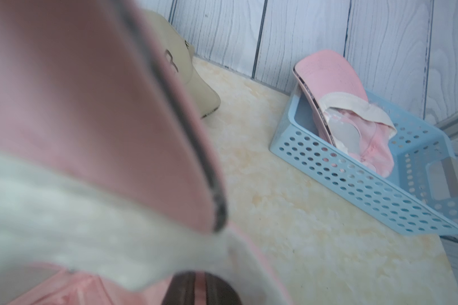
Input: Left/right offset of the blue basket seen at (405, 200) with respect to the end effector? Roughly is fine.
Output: Right: 11 inches
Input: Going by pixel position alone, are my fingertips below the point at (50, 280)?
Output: No
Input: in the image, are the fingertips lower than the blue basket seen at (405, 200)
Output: Yes
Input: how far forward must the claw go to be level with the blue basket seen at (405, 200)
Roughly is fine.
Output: Roughly 6 inches
